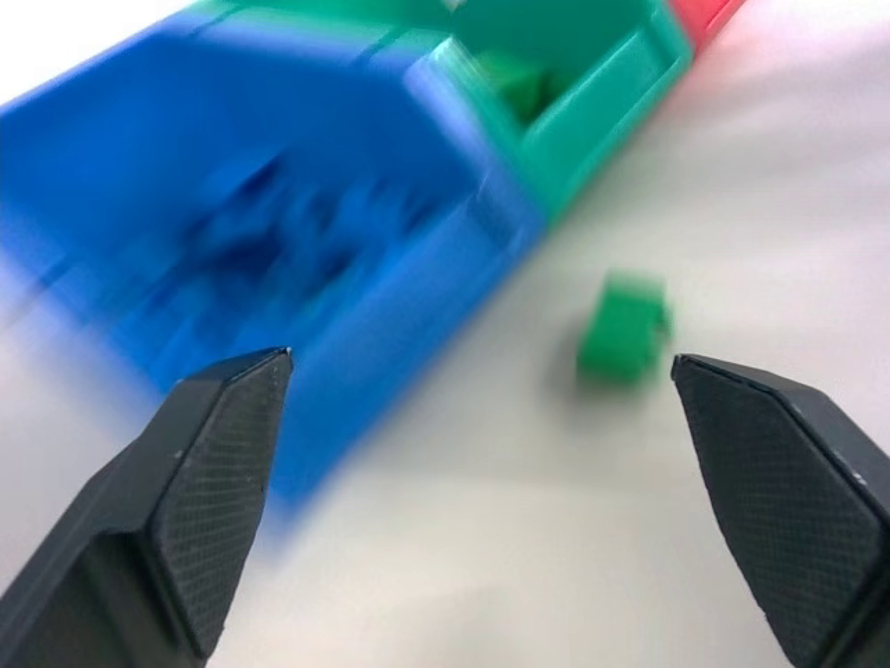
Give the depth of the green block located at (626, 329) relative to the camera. 16.8 cm
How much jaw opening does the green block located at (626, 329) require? 2.4 cm
